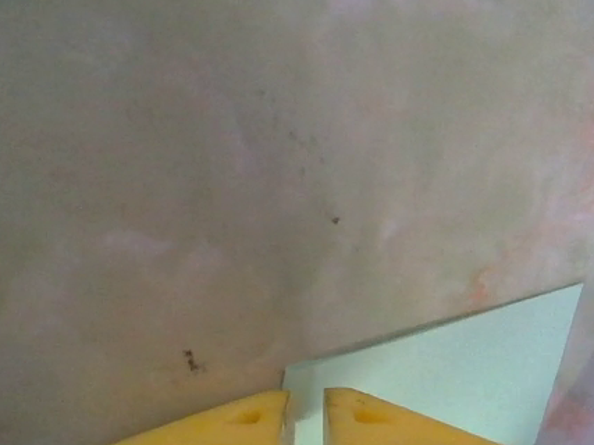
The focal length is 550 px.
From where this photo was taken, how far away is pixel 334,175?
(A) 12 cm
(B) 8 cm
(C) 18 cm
(B) 8 cm
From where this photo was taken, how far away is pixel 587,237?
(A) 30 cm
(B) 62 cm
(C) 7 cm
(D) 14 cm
(D) 14 cm
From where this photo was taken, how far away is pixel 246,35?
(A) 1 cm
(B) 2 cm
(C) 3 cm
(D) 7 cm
(D) 7 cm
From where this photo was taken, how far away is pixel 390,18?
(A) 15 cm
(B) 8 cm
(B) 8 cm
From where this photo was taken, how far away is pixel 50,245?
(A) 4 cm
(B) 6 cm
(B) 6 cm
